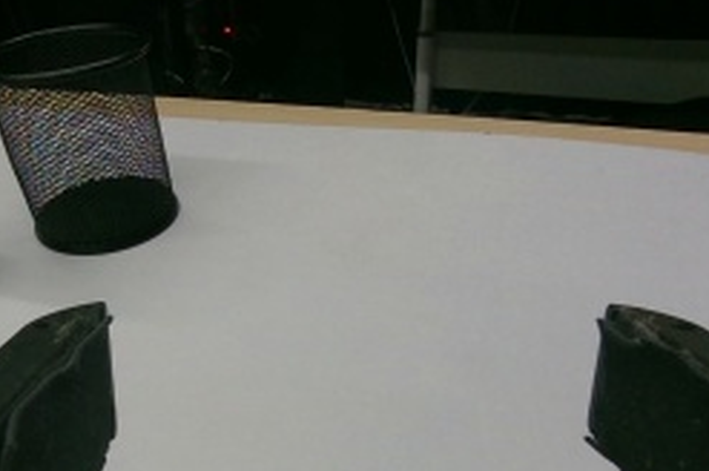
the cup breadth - 7 centimetres.
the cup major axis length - 12 centimetres.
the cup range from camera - 28 centimetres.
